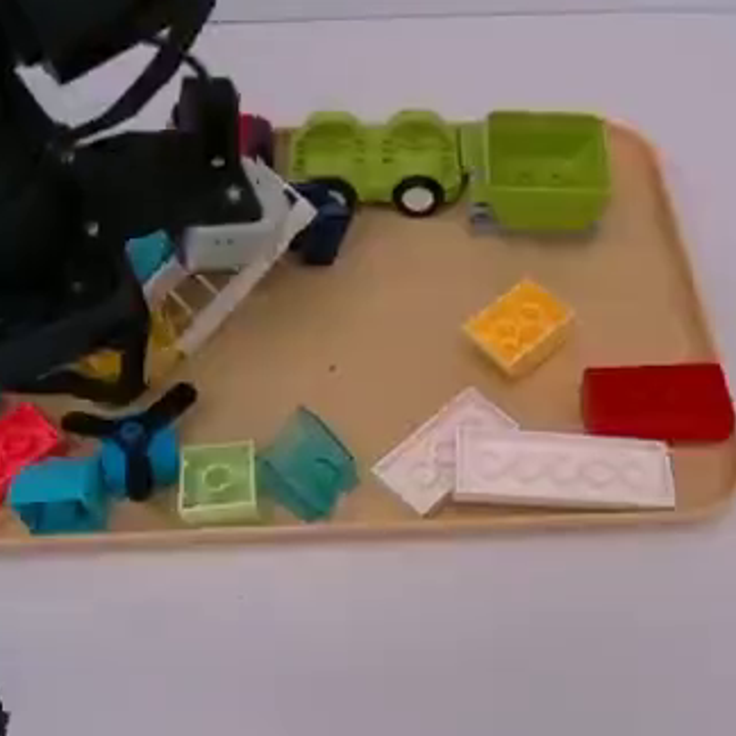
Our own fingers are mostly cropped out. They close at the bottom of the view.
What is the lateral distance, with direction, from the gripper tips to the wooden tray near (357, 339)?
Answer: Left: 3.5 centimetres
Is the green block near (216, 480) left or right of the robot hand?
Answer: Left
In gripper-forward terms, how far away is the yellow block near (519, 328) from the tips?
Answer: 33.5 centimetres
How far in the gripper's pointing direction does the green block near (216, 480) lie beyond the fingertips?
Answer: 25.9 centimetres
